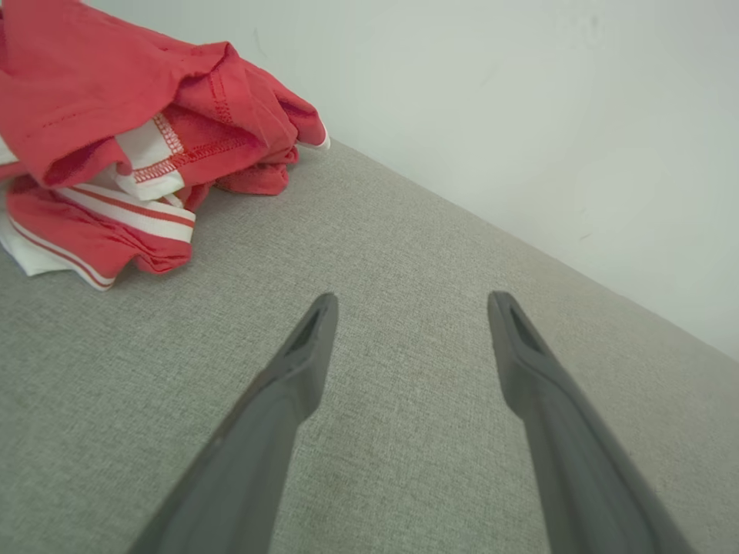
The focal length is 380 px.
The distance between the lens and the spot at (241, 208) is 11.3 inches.
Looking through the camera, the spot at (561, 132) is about 20.9 inches away.
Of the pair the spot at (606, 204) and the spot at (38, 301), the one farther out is the spot at (606, 204).
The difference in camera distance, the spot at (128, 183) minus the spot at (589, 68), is -11.9 inches.
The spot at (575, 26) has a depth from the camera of 18.3 inches.
